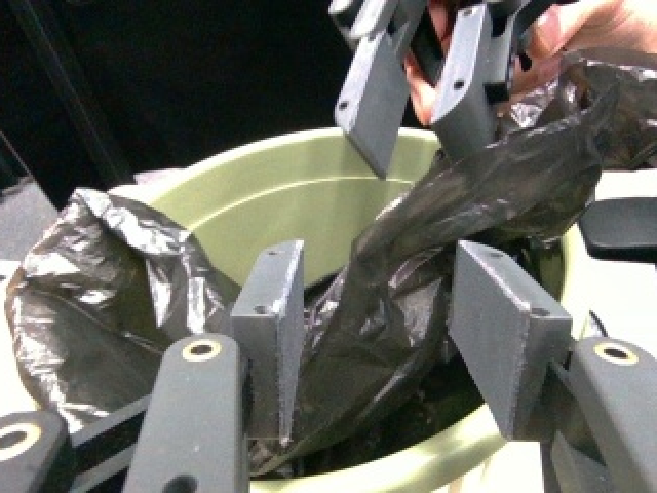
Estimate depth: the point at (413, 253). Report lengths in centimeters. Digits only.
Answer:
13.6
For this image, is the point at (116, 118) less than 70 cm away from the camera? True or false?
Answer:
false
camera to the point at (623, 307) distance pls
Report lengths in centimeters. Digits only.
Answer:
110.8
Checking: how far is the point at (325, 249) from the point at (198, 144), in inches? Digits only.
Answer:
56.5
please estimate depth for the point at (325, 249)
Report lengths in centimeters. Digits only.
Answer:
29.4
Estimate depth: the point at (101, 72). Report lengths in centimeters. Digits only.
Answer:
149.0
